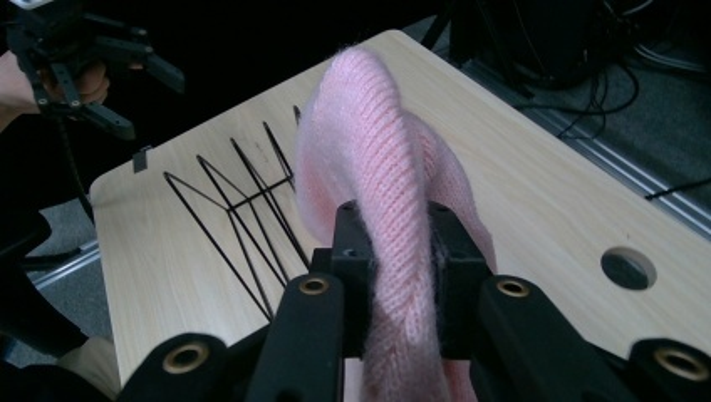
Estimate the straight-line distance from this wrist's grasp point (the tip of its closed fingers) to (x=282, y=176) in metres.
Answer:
0.422

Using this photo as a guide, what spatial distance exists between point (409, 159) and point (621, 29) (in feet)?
5.669

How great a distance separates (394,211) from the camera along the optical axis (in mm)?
82

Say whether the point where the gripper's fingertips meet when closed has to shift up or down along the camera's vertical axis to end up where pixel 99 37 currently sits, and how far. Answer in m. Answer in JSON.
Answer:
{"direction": "up", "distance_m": 0.168}

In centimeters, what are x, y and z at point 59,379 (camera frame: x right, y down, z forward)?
(-37.6, 22.7, 46.2)

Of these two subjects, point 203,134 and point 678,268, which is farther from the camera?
point 203,134

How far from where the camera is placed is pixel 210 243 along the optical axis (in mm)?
476

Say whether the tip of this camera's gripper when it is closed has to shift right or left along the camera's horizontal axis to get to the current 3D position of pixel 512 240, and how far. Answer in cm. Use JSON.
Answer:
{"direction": "right", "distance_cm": 16.8}

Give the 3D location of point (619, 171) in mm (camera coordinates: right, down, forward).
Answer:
(872, -100, 1185)

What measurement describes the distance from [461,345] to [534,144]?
0.454 m

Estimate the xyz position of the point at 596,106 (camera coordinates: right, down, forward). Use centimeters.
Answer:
(90.5, -35.9, 134.9)

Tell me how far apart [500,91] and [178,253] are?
1389 mm

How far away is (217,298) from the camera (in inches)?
16.98

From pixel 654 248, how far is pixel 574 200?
8.8 cm

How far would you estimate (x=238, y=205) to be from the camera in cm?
50.2

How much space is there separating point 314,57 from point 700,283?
1258 mm

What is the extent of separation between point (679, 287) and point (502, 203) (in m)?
0.181

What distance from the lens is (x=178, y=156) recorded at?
0.579m

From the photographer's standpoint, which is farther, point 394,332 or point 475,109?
point 475,109

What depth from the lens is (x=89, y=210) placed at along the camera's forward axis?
0.559m

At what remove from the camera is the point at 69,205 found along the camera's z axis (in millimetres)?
1469

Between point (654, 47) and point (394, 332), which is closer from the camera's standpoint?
point (394, 332)

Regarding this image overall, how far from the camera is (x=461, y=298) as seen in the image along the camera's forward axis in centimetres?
7.8

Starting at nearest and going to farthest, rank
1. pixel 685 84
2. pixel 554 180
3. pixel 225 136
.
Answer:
pixel 554 180 → pixel 225 136 → pixel 685 84

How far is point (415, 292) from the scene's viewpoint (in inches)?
3.05

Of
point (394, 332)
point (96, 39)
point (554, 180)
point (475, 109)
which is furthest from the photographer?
point (475, 109)

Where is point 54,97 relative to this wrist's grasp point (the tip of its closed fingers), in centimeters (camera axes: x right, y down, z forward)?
(-27.2, -10.0, 20.5)
